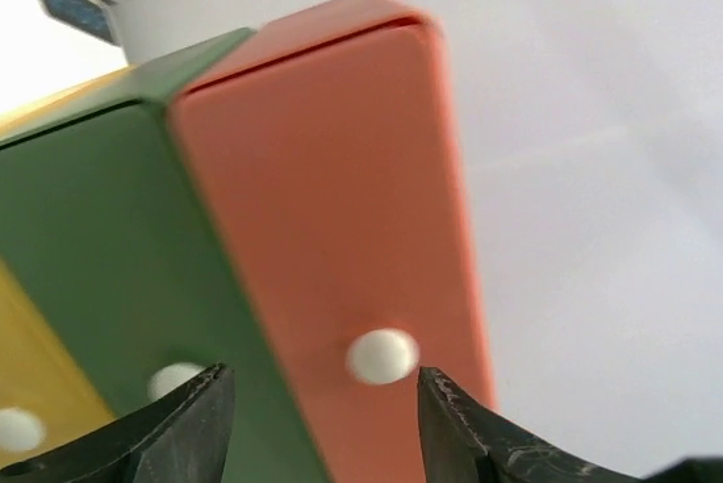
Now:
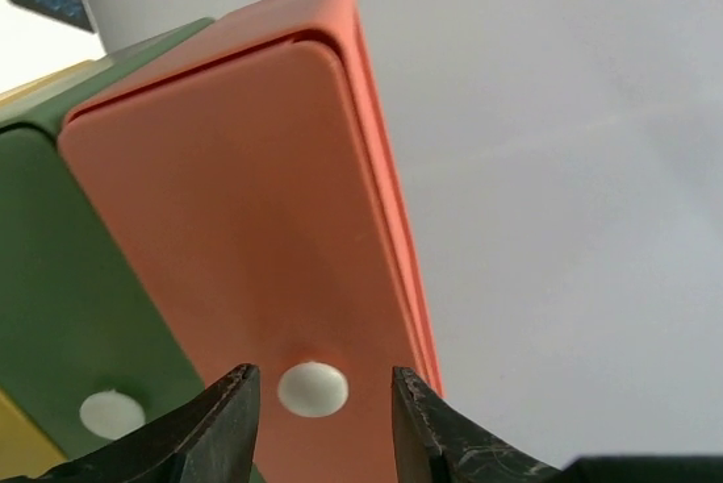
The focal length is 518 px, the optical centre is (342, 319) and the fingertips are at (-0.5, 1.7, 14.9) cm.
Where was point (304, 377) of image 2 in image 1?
[377, 343]
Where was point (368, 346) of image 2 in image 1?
[439, 315]
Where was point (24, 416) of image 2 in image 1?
[93, 391]
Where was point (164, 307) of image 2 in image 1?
[248, 276]
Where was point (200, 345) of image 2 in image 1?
[281, 314]
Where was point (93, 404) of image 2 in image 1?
[167, 375]
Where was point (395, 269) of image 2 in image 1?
[463, 241]
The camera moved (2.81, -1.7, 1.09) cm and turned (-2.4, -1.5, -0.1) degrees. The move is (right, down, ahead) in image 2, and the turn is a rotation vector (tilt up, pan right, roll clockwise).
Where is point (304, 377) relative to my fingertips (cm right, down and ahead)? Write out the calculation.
Same point in image 1: (377, 343)
Lens distortion: small
Without the rotation = (377, 343) rotated by (2.4, 1.5, 0.1) degrees = (391, 321)
Disparity in x = 391 - 304 = 87 px
Pixels from centre = 391 - 342 = 49 px
Depth = (focal length * move right - pixels from centre * move ahead) / disparity = (518 * 2.81 - 49 * 1.09) / 87 = (1455.58 - 53.41) / 87 = 1402.17 / 87 = 16.1 cm
Right of the camera = (x - centre x) * depth / focal length = (304 - 342) * 16.1 / 518 = -1.2 cm
Down from the camera = (y - centre y) * depth / focal length = (377 - 319) * 16.1 / 518 = 1.8 cm
From the fingertips = (right, down, depth) - fingertips = (-1.2, 1.8, 16.1) - (-0.5, 1.7, 14.9) = (-0.7, 0.1, 1.2) cm
Is that point where the fingertips would close? maybe
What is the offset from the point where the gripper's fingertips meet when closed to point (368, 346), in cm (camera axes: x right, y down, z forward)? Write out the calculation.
Same point in image 1: (439, 315)
Lens distortion: small
Without the rotation = (439, 315) rotated by (2.4, 1.5, 0.1) degrees = (453, 293)
Disparity in x = 453 - 368 = 85 px
Pixels from centre = 453 - 342 = 111 px
Depth = (focal length * move right - pixels from centre * move ahead) / disparity = (518 * 2.81 - 111 * 1.09) / 85 = (1455.58 - 120.99) / 85 = 1334.59 / 85 = 15.7 cm
Right of the camera = (x - centre x) * depth / focal length = (368 - 342) * 15.7 / 518 = 0.8 cm
Down from the camera = (y - centre y) * depth / focal length = (346 - 319) * 15.7 / 518 = 0.8 cm
From the fingertips = (right, down, depth) - fingertips = (0.8, 0.8, 15.7) - (-0.5, 1.7, 14.9) = (1.3, -0.9, 0.8) cm
Is that point where the fingertips would close? maybe
